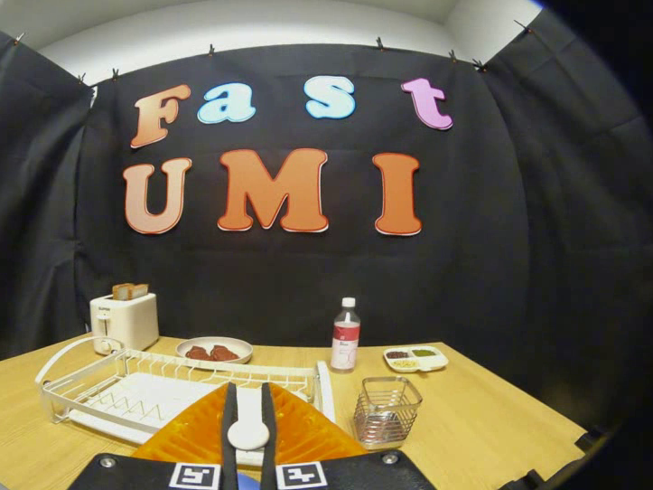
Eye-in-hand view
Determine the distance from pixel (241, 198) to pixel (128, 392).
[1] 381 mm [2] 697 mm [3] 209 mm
2
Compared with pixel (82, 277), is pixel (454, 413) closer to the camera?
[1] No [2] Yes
2
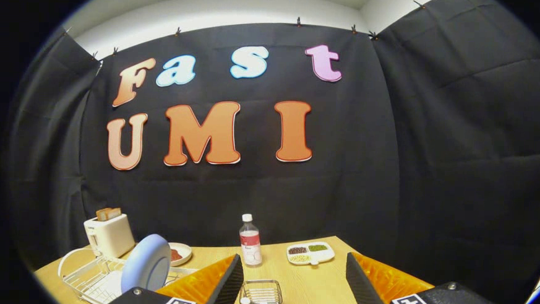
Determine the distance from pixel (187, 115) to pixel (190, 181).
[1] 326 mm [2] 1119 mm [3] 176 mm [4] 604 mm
1
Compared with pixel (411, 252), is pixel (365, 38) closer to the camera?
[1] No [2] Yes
1
